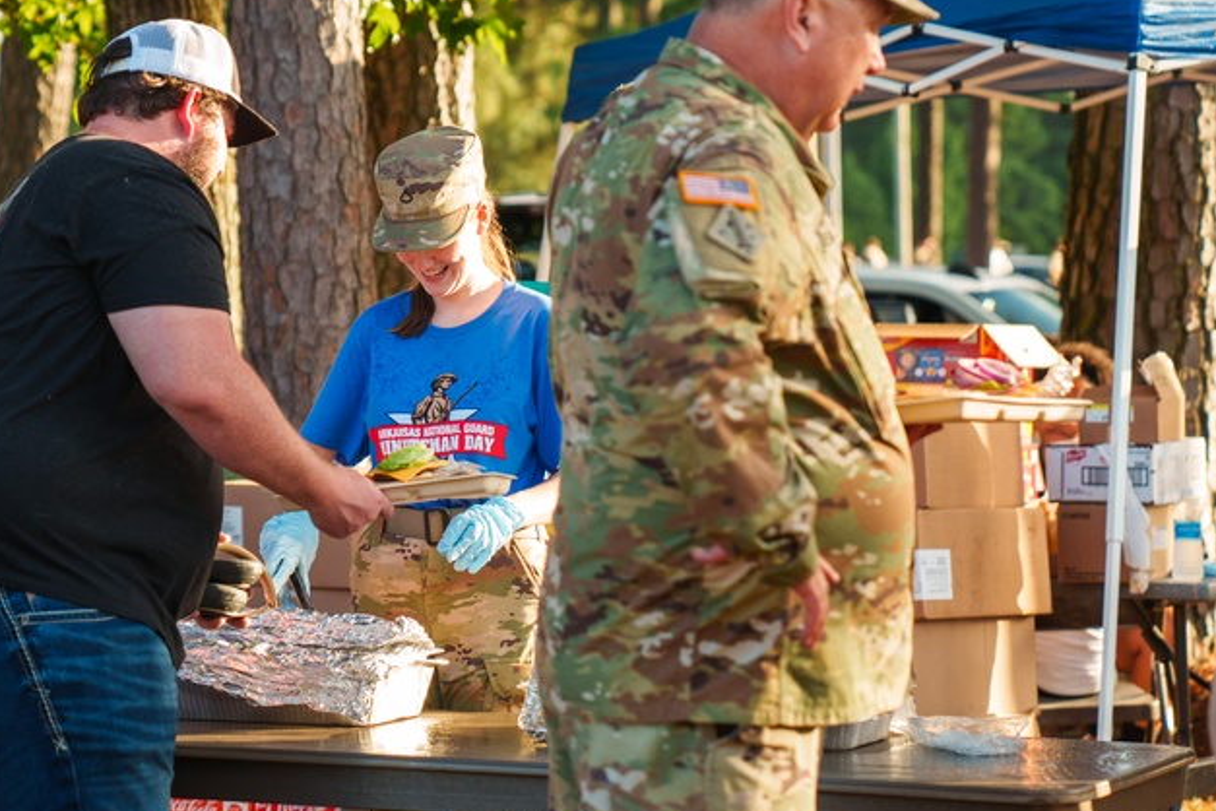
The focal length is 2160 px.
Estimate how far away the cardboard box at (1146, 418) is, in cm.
582.8
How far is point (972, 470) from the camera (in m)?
5.254
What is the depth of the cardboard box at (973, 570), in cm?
521.9
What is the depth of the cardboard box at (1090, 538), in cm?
593.0
